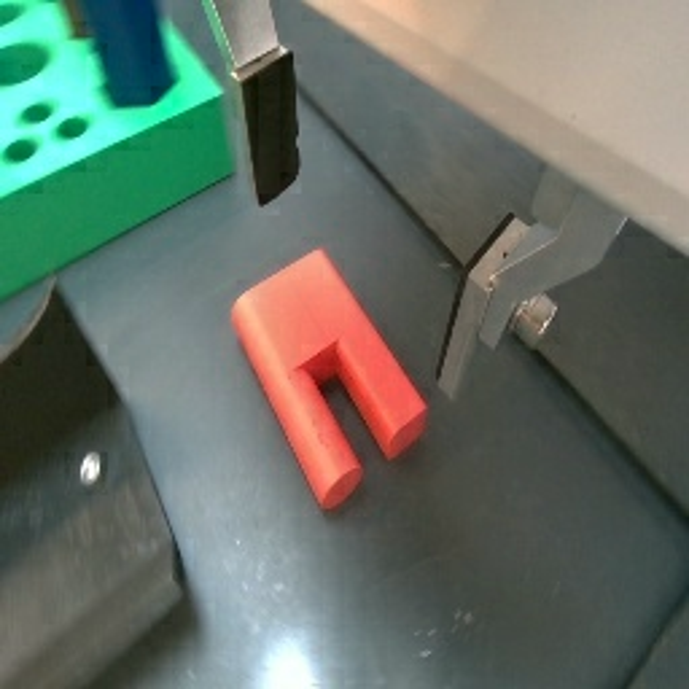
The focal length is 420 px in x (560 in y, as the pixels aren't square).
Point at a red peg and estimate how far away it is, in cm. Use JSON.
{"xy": [302, 327], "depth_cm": 22.9}
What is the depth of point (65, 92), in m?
0.289
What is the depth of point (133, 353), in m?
0.250
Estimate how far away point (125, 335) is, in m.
0.257
